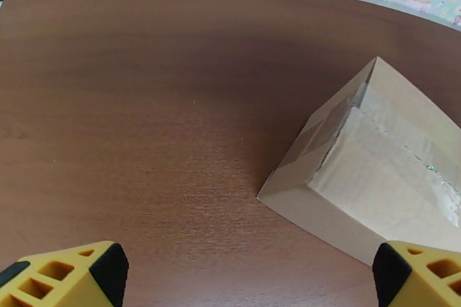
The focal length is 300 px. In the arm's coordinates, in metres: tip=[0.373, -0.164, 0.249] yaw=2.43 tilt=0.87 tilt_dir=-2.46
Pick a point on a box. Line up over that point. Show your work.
Box: pixel (380, 168)
Where the gripper would land: (209, 233)
Offset right in the image ≈ 0.107 m
Offset up in the image ≈ 0.047 m
Image right, in the arm's axes = (cos(yaw), sin(yaw)) = (cos(2.43), sin(2.43)) = (-0.757, 0.653)
Image up, in the arm's axes = (-sin(yaw), cos(yaw)) = (-0.653, -0.757)
Move = offset right × image right + offset up × image up = 0.107 × (-0.757, 0.653) + 0.047 × (-0.653, -0.757) = (-0.112, 0.034) m
Target = tip + move = (0.373, -0.164) + (-0.112, 0.034) = (0.261, -0.130) m
Distance to move = √((-0.112)² + 0.034²) = 0.117 m
Already lined up (within 0.02 m)? 0.117 ≥ 0.02, so no
